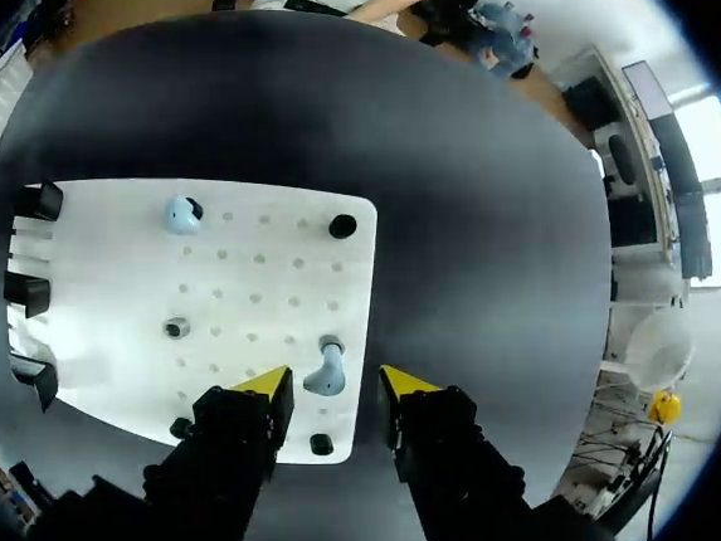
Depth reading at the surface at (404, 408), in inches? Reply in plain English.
It's roughly 3.1 inches from the lens.

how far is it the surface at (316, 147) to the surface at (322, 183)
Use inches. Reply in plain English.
I get 0.9 inches.

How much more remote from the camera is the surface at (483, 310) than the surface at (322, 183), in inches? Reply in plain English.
1.1 inches.

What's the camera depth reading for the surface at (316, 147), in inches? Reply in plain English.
Approximately 5.7 inches.

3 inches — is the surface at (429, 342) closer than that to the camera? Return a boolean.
false

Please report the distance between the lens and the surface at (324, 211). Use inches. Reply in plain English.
Close to 5.4 inches.

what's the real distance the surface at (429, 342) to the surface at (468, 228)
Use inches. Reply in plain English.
Around 3.2 inches.

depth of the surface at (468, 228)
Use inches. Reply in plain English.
Somewhere near 6.8 inches.

